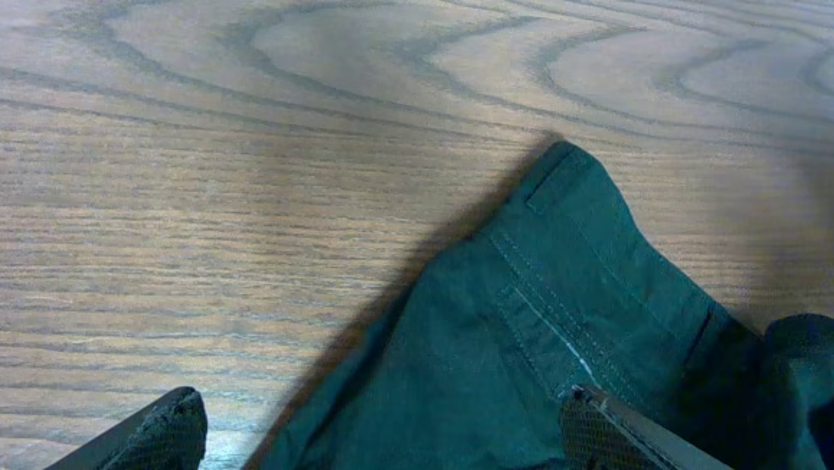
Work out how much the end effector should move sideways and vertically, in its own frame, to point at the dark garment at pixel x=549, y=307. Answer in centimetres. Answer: 10.1 cm right, 8.9 cm down.
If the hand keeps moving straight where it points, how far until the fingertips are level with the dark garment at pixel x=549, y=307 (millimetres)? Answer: 171 mm.
